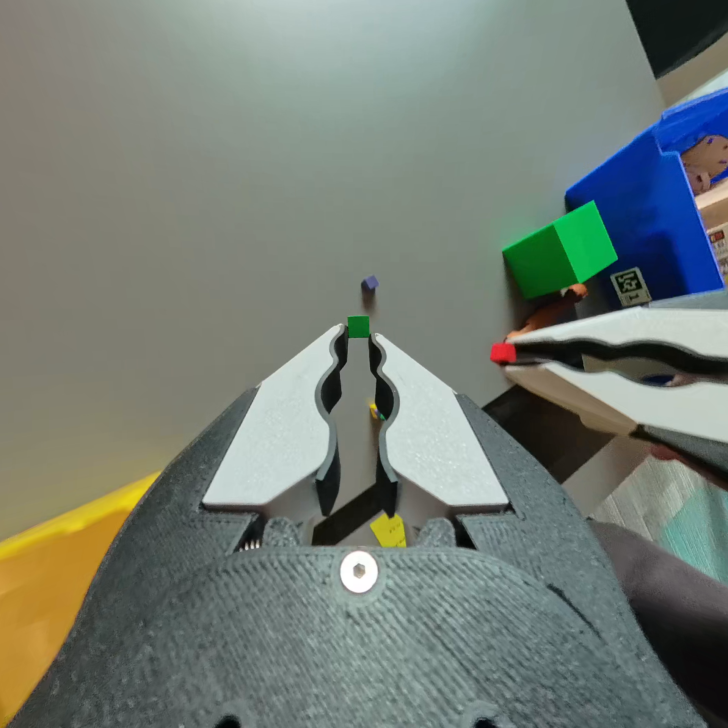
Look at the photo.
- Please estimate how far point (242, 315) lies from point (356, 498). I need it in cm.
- around 18.1 cm
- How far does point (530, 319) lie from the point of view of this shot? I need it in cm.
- around 32.0 cm
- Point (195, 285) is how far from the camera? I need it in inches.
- around 9.1 in
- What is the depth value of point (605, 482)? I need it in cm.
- around 35.7 cm
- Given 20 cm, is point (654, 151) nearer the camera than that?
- no
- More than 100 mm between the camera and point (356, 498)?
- yes
